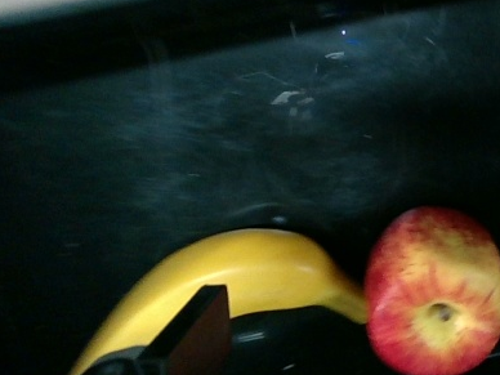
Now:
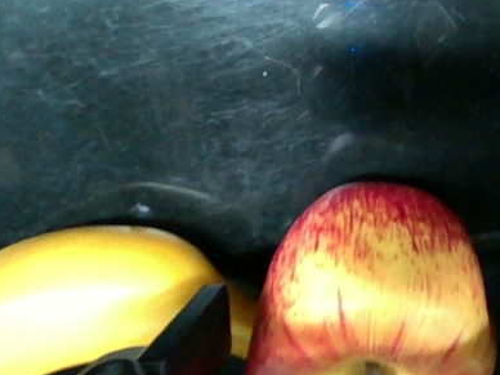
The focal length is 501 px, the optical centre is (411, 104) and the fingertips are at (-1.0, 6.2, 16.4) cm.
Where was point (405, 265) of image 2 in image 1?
[462, 251]
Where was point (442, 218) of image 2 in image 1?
[478, 228]
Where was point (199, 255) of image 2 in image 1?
[322, 247]
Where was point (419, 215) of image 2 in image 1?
[465, 226]
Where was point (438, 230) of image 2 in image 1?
[477, 234]
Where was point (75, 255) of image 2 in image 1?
[255, 243]
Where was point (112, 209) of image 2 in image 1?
[259, 219]
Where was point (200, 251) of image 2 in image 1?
[321, 246]
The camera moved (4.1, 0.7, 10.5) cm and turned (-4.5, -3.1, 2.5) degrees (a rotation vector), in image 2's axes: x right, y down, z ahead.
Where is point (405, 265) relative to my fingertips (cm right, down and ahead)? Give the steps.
Match in image 1: (462, 251)
Lens distortion: small
With the camera's turn undone = (462, 251) rotated by (4.5, 3.1, -2.5) degrees = (494, 207)
Parallax in x = 494 - 405 = 89 px
Pixels from centre = 494 - 411 = 83 px
Depth = (focal length × move right - pixels from centre × move ahead) / parallax = (501 × 4.1 - 83 × 10.5) / 89 = (2054.1 - 871.5) / 89 = 1182.6 / 89 = 13.3 cm
Right of the camera = (x - centre x) × depth / focal length = (405 - 411) × 13.3 / 501 = -0.2 cm
Down from the camera = (y - centre y) × depth / focal length = (265 - 104) × 13.3 / 501 = 4.3 cm
Offset = (right, down, depth) - fingertips = (-0.2, 4.3, 13.3) - (-1.0, 6.2, 16.4) = (0.8, -1.9, -3.1) cm
Between the fingers? no
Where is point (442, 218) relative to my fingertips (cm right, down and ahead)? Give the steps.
Match in image 1: (478, 228)
Lens distortion: small
With the camera's turn undone = (478, 228) rotated by (4.5, 3.1, -2.5) degrees = (509, 184)
Parallax in x = 509 - 442 = 67 px
Pixels from centre = 509 - 411 = 98 px
Depth = (focal length × move right - pixels from centre × move ahead) / parallax = (501 × 4.1 - 98 × 10.5) / 67 = (2054.1 - 1029) / 67 = 1025.1 / 67 = 15.3 cm
Right of the camera = (x - centre x) × depth / focal length = (442 - 411) × 15.3 / 501 = 0.9 cm
Down from the camera = (y - centre y) × depth / focal length = (218 - 104) × 15.3 / 501 = 3.5 cm
Offset = (right, down, depth) - fingertips = (0.9, 3.5, 15.3) - (-1.0, 6.2, 16.4) = (1.9, -2.7, -1.1) cm
Between the fingers? no
